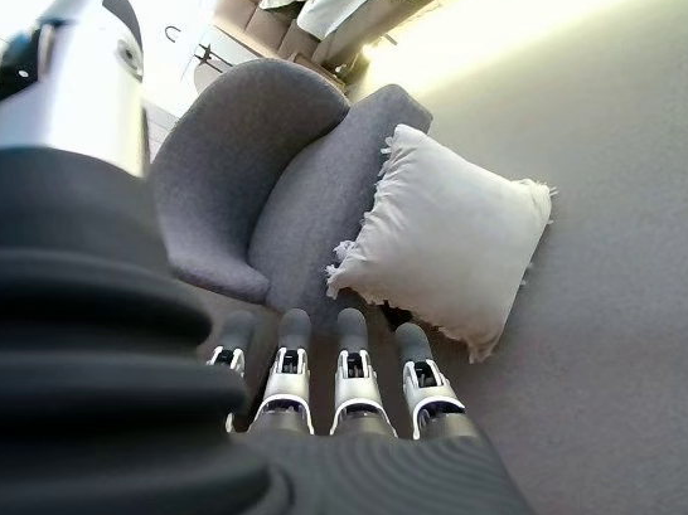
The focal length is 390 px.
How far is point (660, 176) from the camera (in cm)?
70.3
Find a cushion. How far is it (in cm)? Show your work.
Pixel: (451, 246)
Edge pixels: (366, 211), (524, 280)
Span in the image = √((524 − 366)² + (280 − 211)²) = 172 px
True span ≈ 33.7 cm
Depth = focal length × true span ÷ span in the image = 390 × 33.7 ÷ 172 = 76.4 cm
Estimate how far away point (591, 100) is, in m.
0.89
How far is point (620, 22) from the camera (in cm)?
91.8
